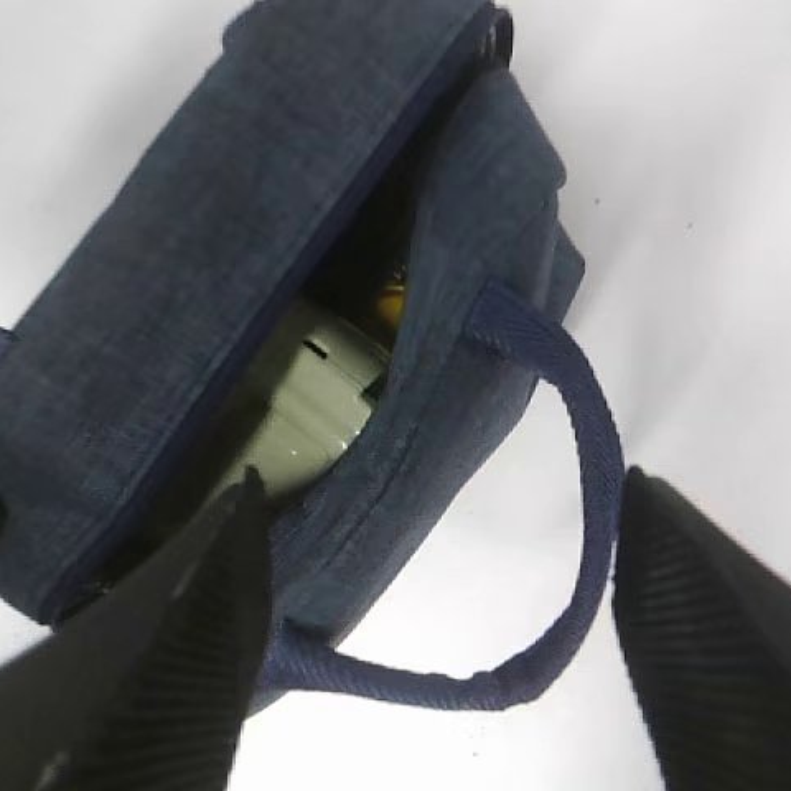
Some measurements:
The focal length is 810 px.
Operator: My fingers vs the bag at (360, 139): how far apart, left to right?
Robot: left: 2.1 centimeters
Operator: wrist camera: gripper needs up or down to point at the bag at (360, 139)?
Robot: up
